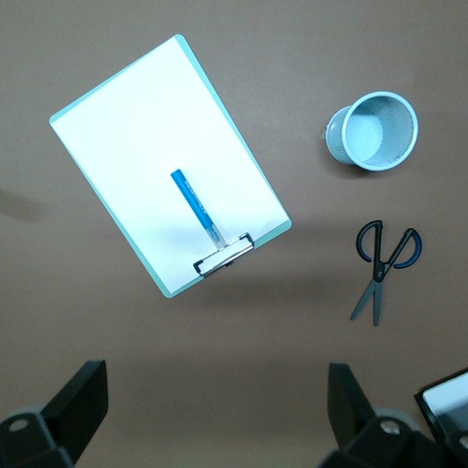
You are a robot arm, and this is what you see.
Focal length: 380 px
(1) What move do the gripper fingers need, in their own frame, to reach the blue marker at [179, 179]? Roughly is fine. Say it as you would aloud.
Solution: Left: eight centimetres, then up: nine centimetres, then forward: thirty-eight centimetres.
